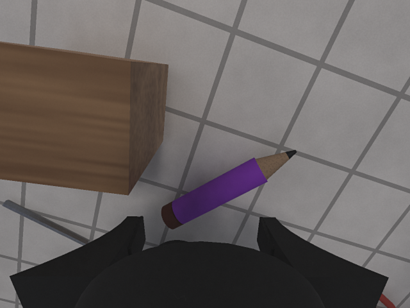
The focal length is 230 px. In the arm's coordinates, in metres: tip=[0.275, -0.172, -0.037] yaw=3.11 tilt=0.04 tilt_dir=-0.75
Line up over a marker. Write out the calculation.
Marker: at (223, 189)
Where the gripper would land: (203, 189)
Offset right in the picture ≈ 0.014 m
Offset up in the picture ≈ 0.003 m
Picture right, in the arm's axes = (cos(yaw), sin(yaw)) = (cos(3.11), sin(3.11)) = (-1.000, 0.032)
Picture up, in the arm's axes = (-sin(yaw), cos(yaw)) = (-0.032, -1.000)
Move = offset right * picture right + offset up * picture up = 0.014 * (-1.000, 0.032) + 0.003 * (-0.032, -1.000) = (-0.014, -0.003) m
Target = tip + move = (0.275, -0.172) + (-0.014, -0.003) = (0.261, -0.175) m
Distance to move = sqrt((-0.014)^2 + (-0.003)^2) = 0.014 m
Already lined up (within 0.02 m)? 0.014 < 0.02, so yes
